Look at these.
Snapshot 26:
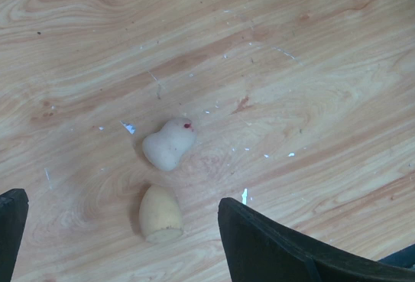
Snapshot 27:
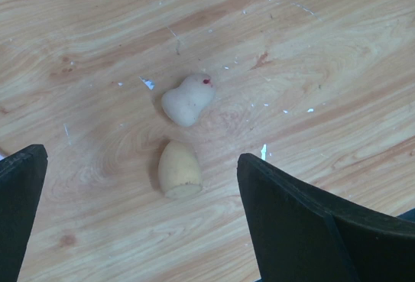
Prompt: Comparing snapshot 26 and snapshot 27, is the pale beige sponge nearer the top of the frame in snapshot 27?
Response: yes

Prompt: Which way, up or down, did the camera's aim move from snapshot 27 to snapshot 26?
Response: up

